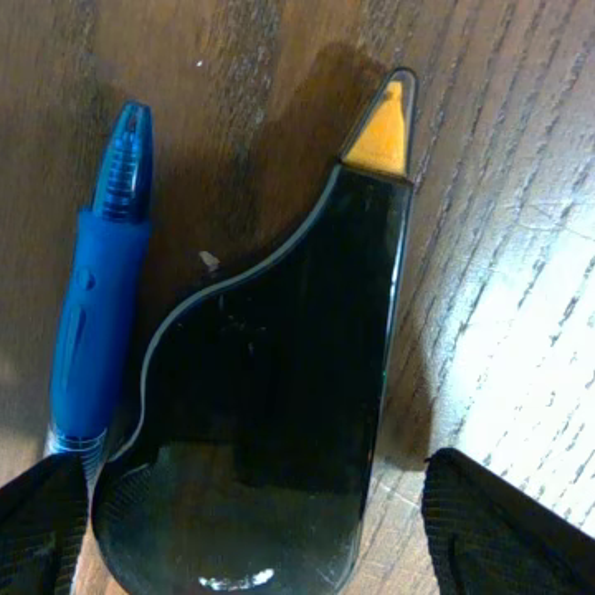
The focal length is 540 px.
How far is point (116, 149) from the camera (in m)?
0.08
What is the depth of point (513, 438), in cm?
9.8
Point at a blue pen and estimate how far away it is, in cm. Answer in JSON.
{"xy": [113, 223], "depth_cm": 8.3}
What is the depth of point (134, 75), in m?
0.08
